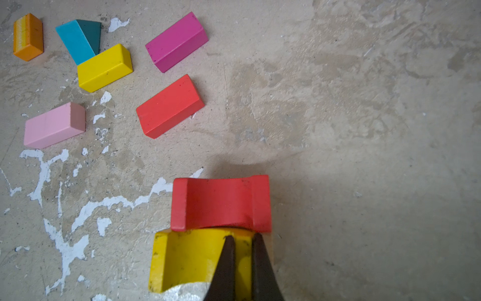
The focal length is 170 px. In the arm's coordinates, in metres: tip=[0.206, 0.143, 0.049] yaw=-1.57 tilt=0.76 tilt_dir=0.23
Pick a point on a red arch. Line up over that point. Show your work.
Red arch: pixel (221, 203)
Spot straight below the gripper: (249, 232)
Error right in the image ~ -0.013 m
Error up in the image ~ 0.021 m
Image right, in the arm's axes = (cos(yaw), sin(yaw)) = (cos(-1.57), sin(-1.57)) = (0.001, -1.000)
Image up, in the arm's axes = (-sin(yaw), cos(yaw)) = (1.000, 0.001)
Move = error right * image right + error up * image up = -0.013 * (0.001, -1.000) + 0.021 * (1.000, 0.001) = (0.021, 0.013) m
Goal = tip + move = (0.206, 0.143) + (0.021, 0.013) = (0.227, 0.156) m
Distance to move = sqrt(0.021**2 + 0.013**2) = 0.025 m
Already lined up (within 0.02 m)? 0.025 >= 0.02, so no
